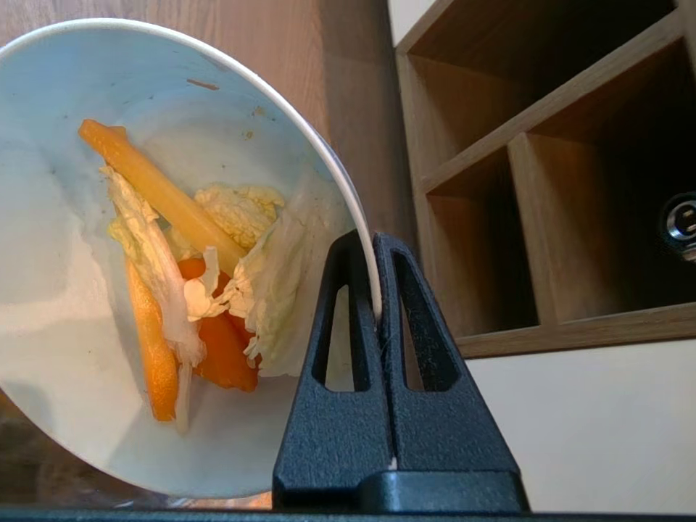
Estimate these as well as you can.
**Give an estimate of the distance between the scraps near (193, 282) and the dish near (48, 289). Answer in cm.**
Close to 4.7 centimeters.

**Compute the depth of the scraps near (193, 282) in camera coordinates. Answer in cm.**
Roughly 14.7 centimeters.

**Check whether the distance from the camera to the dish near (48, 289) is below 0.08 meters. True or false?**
false

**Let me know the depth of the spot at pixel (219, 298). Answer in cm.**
It's 14.6 centimeters away.

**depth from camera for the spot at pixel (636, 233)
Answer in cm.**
Approximately 44.2 centimeters.

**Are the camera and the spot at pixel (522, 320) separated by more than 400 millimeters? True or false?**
true

